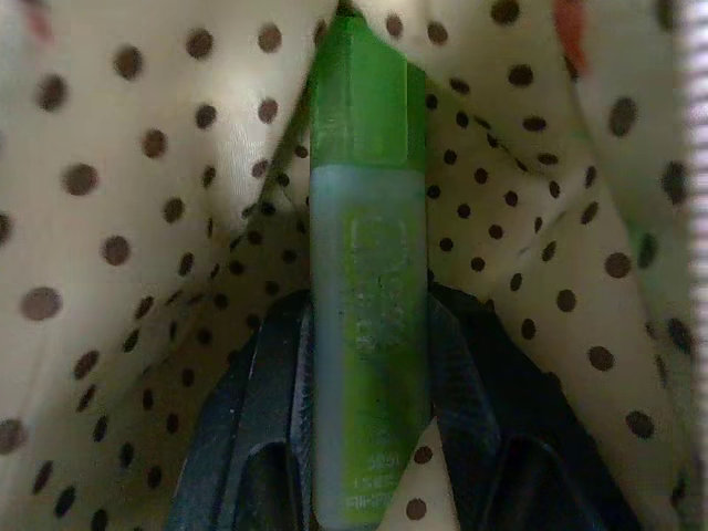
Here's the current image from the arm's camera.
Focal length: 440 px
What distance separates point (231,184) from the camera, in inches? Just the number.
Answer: 3.3
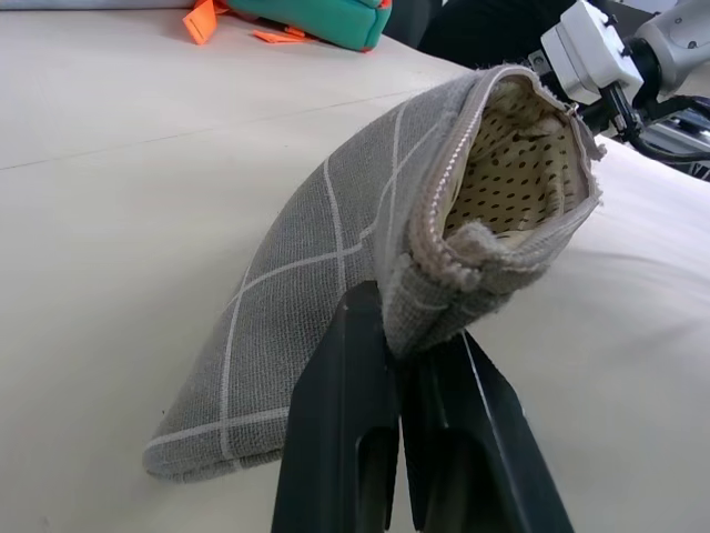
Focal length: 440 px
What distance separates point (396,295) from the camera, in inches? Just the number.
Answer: 2.4
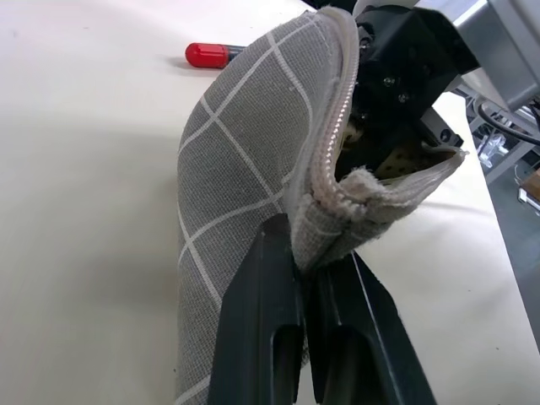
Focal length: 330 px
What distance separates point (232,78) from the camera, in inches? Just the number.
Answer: 5.0
